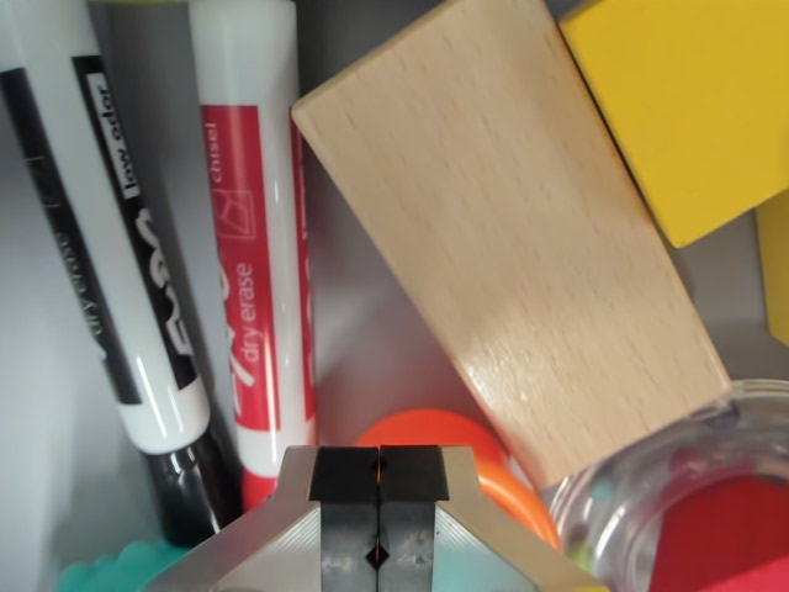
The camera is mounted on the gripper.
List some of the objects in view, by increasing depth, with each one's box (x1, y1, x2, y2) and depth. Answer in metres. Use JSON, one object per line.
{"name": "yellow block", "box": [561, 0, 789, 247], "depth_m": 0.096}
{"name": "natural wooden block", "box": [293, 0, 729, 486], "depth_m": 0.106}
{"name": "red dry erase marker", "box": [190, 0, 314, 509], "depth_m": 0.106}
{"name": "red object", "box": [650, 477, 789, 592], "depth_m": 0.127}
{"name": "red object", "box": [356, 409, 561, 550], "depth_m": 0.139}
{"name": "clear plastic container", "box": [551, 380, 789, 592], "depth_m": 0.141}

